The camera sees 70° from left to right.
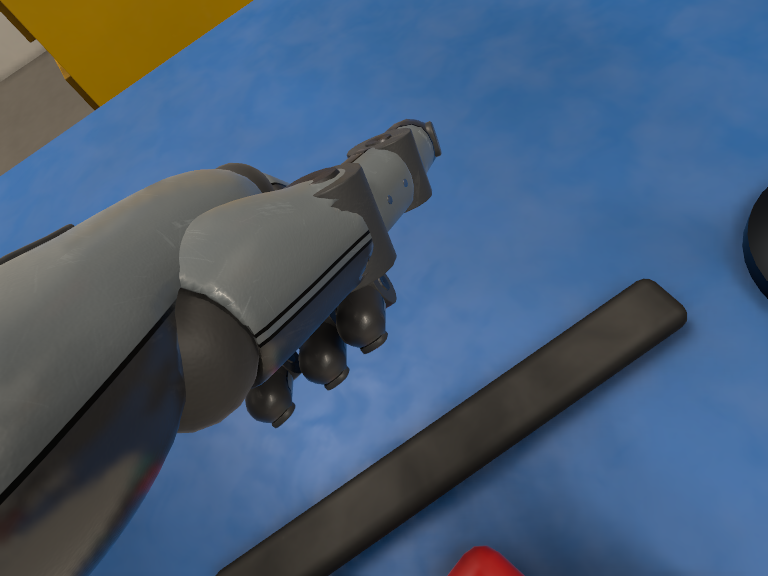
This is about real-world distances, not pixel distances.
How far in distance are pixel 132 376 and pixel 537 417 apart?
0.254m

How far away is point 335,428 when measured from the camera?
1.105ft

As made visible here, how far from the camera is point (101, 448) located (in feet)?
0.203

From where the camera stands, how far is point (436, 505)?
0.296 m

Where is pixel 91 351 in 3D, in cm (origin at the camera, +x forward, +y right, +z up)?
(6.5, -3.5, -0.8)

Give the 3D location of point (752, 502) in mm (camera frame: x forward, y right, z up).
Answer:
(256, 173, -101)

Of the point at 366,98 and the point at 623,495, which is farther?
the point at 366,98

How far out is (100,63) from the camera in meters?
0.902

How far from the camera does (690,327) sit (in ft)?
0.998

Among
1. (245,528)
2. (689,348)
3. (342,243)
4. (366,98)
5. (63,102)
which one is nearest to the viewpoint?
(342,243)

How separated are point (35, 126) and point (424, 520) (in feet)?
8.463

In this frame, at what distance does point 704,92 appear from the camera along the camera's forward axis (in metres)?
0.382

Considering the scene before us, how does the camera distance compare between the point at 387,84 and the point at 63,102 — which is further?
the point at 63,102

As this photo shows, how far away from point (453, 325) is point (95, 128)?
1.586 feet

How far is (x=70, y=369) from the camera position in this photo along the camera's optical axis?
62 millimetres

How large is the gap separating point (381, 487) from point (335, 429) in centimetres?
5.6

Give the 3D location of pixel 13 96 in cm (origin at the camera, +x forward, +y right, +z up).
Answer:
(246.2, -167.3, 86.5)

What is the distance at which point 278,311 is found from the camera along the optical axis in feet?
0.302

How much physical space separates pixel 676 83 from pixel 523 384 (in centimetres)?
26.0

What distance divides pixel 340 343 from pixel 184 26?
953 millimetres

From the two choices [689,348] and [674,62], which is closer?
[689,348]

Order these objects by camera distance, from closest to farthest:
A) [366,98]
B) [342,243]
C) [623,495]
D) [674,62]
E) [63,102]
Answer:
[342,243], [623,495], [674,62], [366,98], [63,102]

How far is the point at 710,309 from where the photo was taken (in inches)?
12.04
